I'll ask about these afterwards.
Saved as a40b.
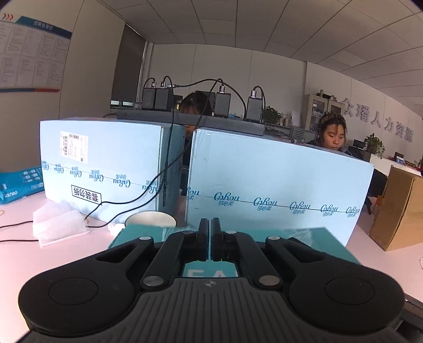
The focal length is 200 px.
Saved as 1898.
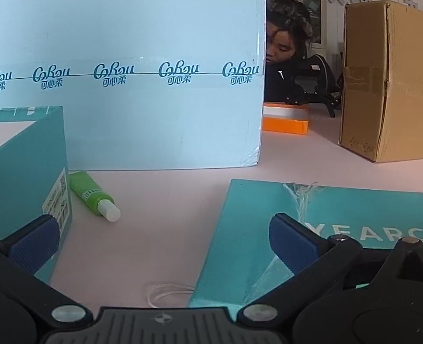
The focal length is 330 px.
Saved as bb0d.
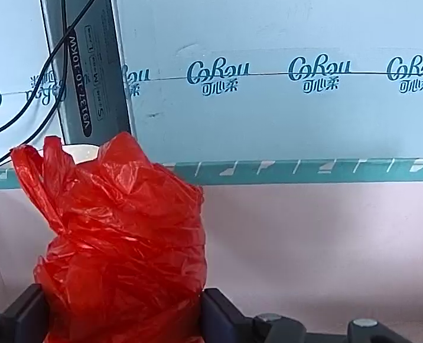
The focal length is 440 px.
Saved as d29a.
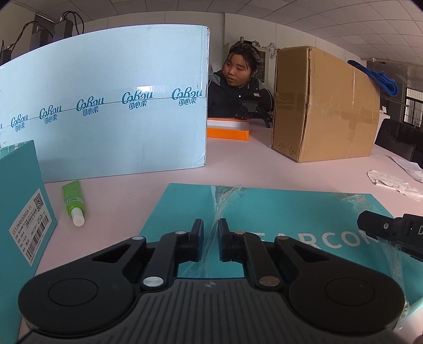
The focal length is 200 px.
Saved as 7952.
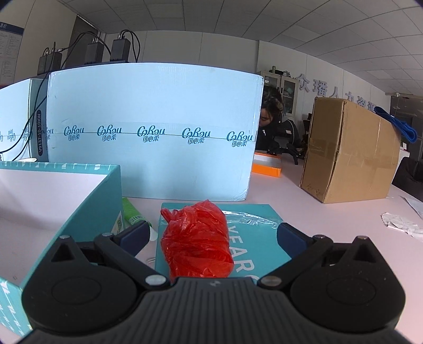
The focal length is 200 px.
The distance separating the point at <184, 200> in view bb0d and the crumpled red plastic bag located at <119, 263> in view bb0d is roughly 1.1 inches.
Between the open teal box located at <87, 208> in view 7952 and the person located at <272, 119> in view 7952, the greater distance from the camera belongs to the person.
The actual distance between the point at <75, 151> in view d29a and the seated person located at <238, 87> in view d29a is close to 30.8 inches.
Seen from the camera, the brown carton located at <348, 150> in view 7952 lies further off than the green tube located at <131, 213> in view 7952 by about 3.9 inches.
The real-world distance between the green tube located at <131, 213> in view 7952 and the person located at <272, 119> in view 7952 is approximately 31.6 inches.
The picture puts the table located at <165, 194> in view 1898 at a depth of 14.5 inches.
